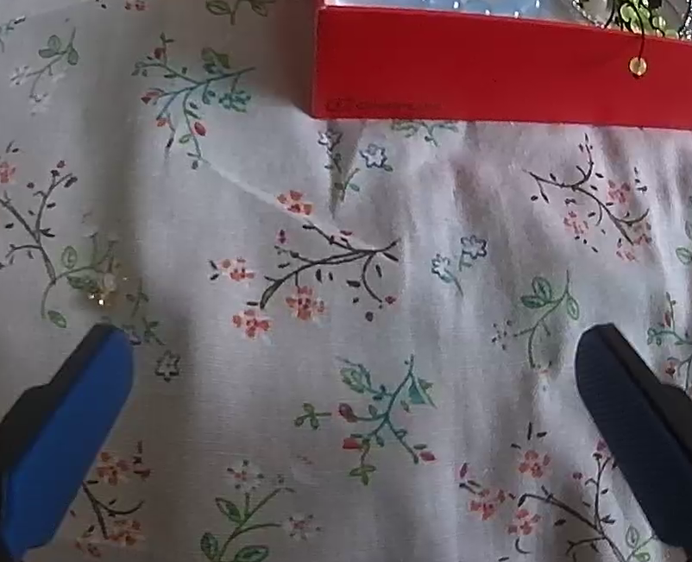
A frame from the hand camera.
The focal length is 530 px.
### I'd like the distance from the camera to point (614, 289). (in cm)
Its depth is about 17.7 centimetres.

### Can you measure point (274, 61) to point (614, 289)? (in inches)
Close to 6.0 inches.

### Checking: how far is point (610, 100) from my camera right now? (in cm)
It's 17.9 centimetres away.

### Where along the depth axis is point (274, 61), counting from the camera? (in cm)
It's roughly 18.5 centimetres from the lens.

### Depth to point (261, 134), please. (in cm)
The depth is 17.9 centimetres.

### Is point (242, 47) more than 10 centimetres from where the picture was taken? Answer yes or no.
yes

